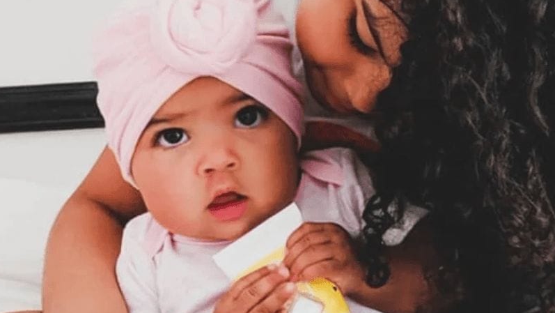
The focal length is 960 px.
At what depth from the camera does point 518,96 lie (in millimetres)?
679

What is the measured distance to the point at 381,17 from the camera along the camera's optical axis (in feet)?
2.21

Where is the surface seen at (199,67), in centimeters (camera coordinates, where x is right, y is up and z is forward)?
(-6, 7, 72)

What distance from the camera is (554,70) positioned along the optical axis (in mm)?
670

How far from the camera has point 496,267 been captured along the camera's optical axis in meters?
0.76

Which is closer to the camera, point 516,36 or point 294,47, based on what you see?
point 516,36

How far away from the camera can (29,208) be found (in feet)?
3.64

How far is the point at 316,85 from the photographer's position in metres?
0.79

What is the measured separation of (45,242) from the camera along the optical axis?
1051 mm

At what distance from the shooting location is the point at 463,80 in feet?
2.19

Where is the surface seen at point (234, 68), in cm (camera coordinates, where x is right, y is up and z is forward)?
(-3, 7, 74)

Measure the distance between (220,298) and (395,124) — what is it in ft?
0.63

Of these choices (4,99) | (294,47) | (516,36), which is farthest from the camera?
(4,99)

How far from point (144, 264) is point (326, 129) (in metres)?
0.20

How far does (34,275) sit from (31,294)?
3 centimetres

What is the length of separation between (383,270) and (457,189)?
9cm

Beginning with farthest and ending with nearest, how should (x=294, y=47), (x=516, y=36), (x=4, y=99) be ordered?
(x=4, y=99) → (x=294, y=47) → (x=516, y=36)

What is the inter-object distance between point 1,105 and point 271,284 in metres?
0.81

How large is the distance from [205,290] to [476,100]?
0.27m

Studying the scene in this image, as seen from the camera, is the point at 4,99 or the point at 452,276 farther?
the point at 4,99

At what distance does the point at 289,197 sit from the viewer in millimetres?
770

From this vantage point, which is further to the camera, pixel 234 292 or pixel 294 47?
pixel 294 47

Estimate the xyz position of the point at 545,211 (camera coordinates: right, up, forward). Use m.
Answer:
(0.20, -0.04, 0.69)
